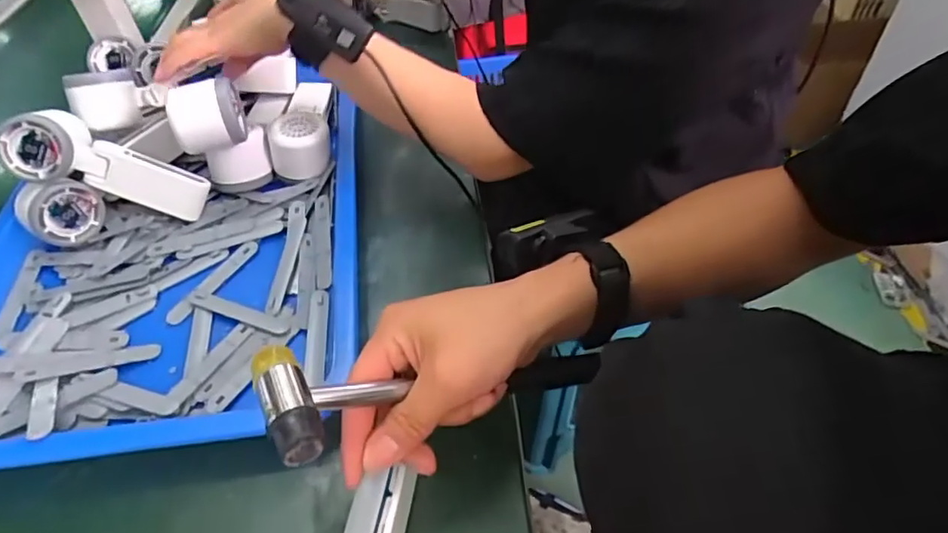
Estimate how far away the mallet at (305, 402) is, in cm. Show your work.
Edge pixels: (252, 370), (594, 376)
Real size ≈ 19.4 cm
Size in pixels = √((594 - 252)² + (376 - 370)²) = 342 px
Focal length ≈ 560 px
Depth = focal length · real size / size in pixels = 560 · 19.4 / 342 = 31.8 cm
